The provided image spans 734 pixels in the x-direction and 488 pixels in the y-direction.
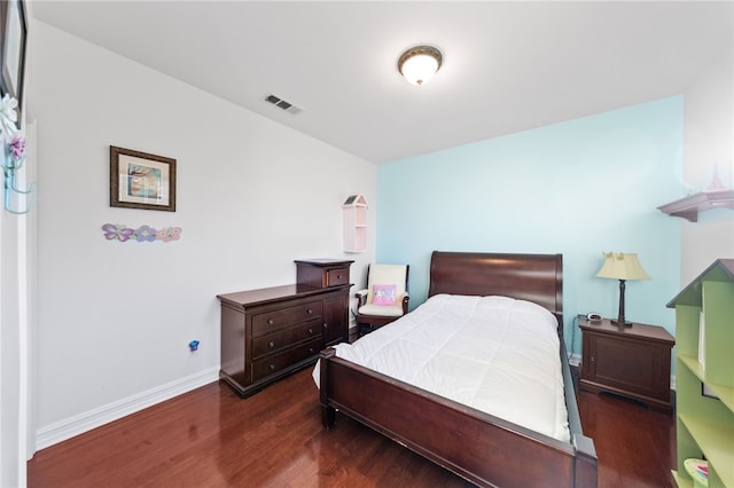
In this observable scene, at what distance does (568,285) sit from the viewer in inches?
115

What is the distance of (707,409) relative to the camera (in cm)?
139

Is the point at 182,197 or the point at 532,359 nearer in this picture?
the point at 532,359

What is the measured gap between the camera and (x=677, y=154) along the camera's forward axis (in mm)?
2410

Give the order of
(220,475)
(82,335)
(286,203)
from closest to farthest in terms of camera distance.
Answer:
(220,475) < (82,335) < (286,203)

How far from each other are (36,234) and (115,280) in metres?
0.49

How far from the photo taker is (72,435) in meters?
1.79

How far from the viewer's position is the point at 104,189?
75.6 inches

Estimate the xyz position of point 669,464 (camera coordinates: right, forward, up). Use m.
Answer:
(1.81, 1.62, -1.32)

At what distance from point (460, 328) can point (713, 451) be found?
1384 mm

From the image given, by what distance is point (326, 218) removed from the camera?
144 inches

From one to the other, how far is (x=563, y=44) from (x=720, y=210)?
5.40 feet

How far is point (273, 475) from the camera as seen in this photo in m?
1.53

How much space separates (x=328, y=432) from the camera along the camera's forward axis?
1.88 m

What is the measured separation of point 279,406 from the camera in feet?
7.13

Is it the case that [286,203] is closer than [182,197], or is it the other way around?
[182,197]

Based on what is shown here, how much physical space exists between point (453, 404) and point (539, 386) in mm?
515

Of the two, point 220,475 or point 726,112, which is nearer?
point 220,475

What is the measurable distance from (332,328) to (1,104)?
2.83 meters

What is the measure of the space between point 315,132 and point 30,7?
7.04 feet

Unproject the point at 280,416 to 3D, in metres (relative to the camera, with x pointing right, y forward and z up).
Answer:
(-0.65, 2.04, -1.30)

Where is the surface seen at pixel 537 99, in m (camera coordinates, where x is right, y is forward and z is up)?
(1.55, 2.47, 1.32)

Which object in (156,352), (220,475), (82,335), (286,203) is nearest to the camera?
(220,475)
